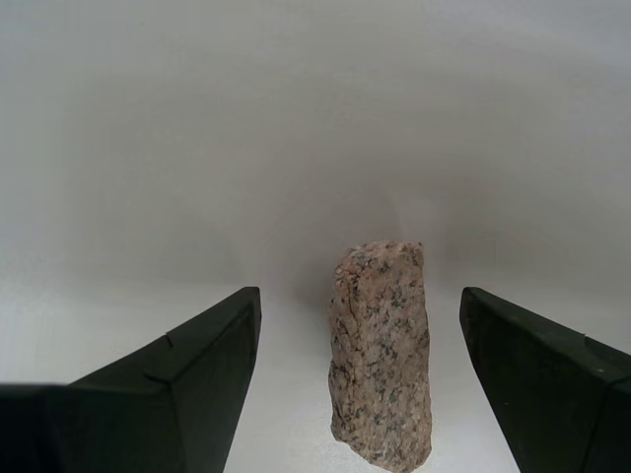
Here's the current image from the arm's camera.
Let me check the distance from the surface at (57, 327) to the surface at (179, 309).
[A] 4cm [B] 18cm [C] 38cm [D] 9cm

A

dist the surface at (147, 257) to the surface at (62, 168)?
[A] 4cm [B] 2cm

A

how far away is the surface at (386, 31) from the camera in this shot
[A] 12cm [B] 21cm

A

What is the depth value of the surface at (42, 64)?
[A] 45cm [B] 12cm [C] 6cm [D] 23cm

B

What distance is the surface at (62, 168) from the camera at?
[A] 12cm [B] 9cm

A

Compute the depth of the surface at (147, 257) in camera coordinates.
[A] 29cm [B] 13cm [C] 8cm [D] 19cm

B

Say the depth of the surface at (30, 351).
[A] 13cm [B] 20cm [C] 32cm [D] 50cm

A

